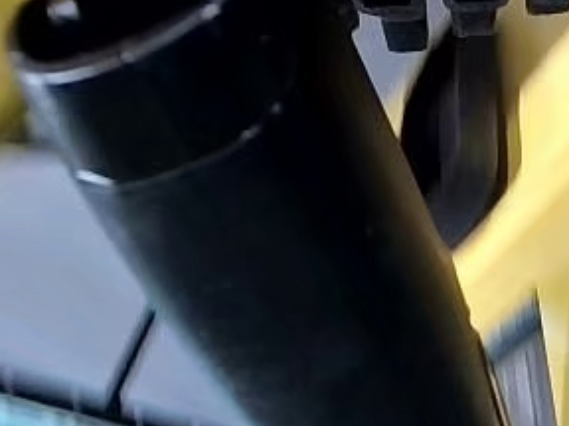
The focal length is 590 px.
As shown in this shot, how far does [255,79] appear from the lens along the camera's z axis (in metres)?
0.049

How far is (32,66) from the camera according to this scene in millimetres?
56

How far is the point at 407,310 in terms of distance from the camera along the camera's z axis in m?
0.066

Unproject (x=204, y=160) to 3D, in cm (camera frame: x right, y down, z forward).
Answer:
(-0.6, -0.5, 5.3)

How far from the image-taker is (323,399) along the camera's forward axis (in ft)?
0.222

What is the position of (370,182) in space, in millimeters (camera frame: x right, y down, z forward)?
(9, -3, 61)

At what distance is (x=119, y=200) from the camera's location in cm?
5.8

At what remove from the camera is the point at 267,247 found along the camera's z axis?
0.187 ft

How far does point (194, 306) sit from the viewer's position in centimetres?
6.4

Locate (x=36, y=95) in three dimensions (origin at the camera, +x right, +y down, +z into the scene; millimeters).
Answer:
(-20, -10, 56)

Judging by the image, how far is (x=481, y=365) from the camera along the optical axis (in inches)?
3.13

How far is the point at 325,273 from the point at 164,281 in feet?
0.054

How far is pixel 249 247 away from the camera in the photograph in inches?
2.25

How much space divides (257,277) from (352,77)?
0.022 metres
